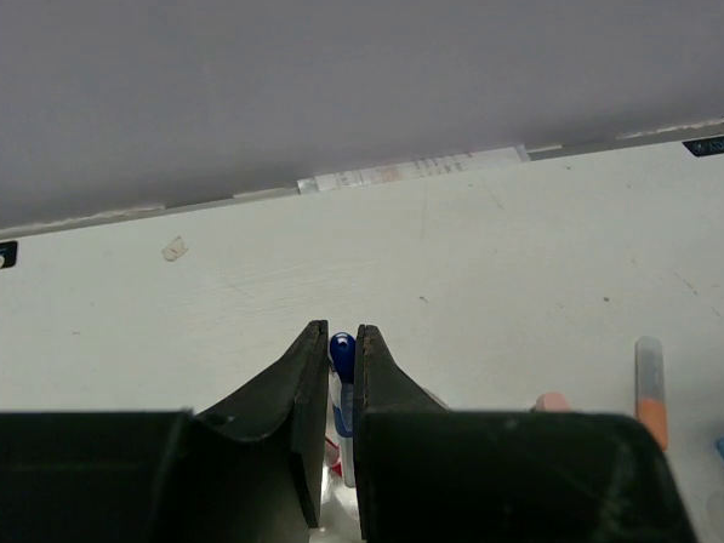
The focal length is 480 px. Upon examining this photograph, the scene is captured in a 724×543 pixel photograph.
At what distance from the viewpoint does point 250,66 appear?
1.489 ft

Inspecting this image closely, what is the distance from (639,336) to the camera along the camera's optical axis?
49.6 centimetres

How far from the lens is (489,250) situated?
0.54 meters

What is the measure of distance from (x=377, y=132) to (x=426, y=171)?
0.284ft

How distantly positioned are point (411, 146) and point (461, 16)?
16.5 centimetres

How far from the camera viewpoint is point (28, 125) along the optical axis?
0.43m

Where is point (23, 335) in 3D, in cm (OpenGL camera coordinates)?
(-31.3, -5.9, -43.4)

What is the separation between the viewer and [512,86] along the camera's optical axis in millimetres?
574

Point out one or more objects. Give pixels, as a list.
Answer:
- thin blue pen (342, 348)

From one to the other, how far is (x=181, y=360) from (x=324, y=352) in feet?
1.18

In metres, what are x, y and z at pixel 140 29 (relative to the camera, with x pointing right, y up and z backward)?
(-0.185, 0.201, -0.397)

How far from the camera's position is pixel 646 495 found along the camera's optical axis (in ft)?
0.10

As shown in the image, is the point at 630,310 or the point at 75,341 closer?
the point at 75,341

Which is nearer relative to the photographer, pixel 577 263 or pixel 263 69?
pixel 263 69

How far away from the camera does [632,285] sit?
1.751 ft

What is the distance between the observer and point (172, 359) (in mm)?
435

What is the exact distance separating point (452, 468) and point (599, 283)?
1.849 ft

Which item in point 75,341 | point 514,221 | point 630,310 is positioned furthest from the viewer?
point 514,221
